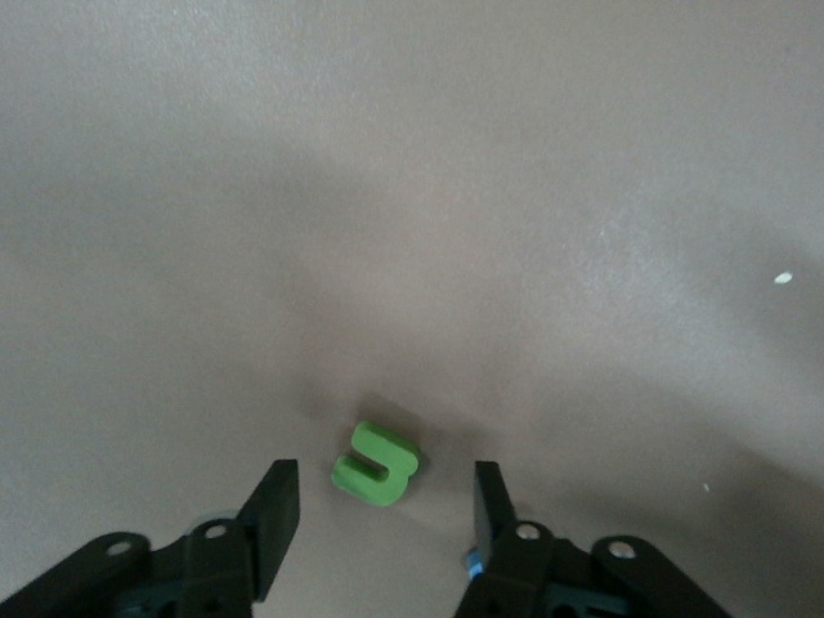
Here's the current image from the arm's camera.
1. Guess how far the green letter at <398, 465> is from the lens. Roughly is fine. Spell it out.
Sixteen centimetres.
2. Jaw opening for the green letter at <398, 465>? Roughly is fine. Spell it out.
Two centimetres.
